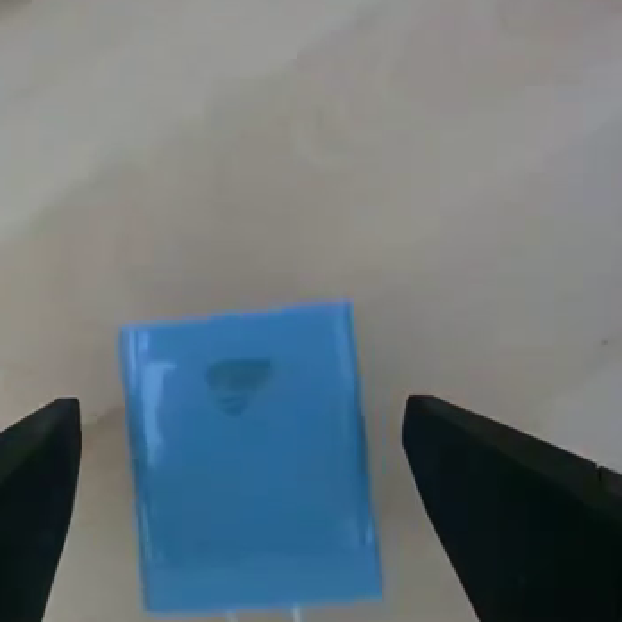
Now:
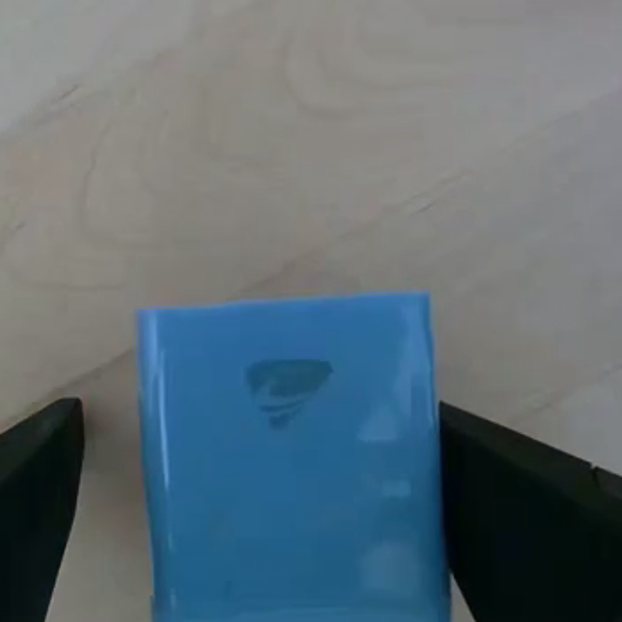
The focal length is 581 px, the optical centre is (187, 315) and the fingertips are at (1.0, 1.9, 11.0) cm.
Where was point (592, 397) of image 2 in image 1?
[559, 414]
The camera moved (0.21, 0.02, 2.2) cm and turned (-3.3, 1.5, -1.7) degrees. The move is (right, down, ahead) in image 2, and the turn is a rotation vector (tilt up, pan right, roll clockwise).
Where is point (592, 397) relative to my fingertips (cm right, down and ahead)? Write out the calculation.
Same point in image 1: (559, 414)
Lens distortion: small
Corrected for the turn = (559, 414) rotated by (3.3, -1.5, 1.7) degrees = (532, 389)
Parallax in x = 532 - 592 = -60 px
Pixels from centre = 532 - 187 = 345 px
Depth = (focal length * move right - pixels from centre * move ahead) / parallax = (581 * 0.21 - 345 * 2.2) / (-60) = (122.01 - 759) / (-60) = -636.99 / (-60) = 10.6 cm
Right of the camera = (x - centre x) * depth / focal length = (592 - 187) * 10.6 / 581 = 7.4 cm
Down from the camera = (y - centre y) * depth / focal length = (397 - 315) * 10.6 / 581 = 1.5 cm
From the fingertips = (right, down, depth) - fingertips = (7.4, 1.5, 10.6) - (1.0, 1.9, 11.0) = (6.4, -0.4, -0.4) cm
If I closed now, would that point be between the fingertips? no
